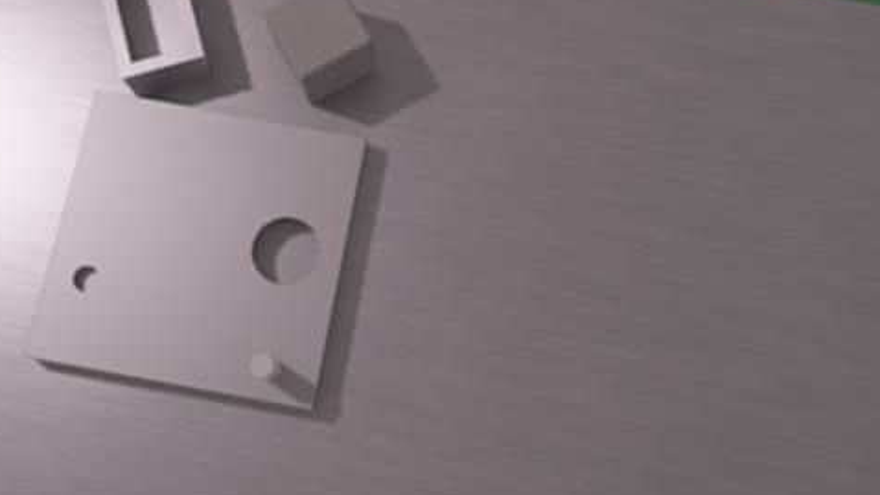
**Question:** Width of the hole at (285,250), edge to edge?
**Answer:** 3.6 cm.

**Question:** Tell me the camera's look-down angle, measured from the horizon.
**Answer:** 80 deg.

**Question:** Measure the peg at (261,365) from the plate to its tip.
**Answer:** 2.5 cm.

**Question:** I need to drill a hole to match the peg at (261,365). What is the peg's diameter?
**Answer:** 1.1 cm.

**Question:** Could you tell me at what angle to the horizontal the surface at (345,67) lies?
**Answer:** 89 deg.

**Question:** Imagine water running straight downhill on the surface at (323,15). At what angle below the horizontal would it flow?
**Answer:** 0 deg.

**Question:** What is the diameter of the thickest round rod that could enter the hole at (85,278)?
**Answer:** 1.4 cm.

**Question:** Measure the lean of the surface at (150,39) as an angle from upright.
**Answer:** 90 deg.

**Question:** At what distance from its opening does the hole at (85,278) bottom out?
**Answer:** 0.7 cm.

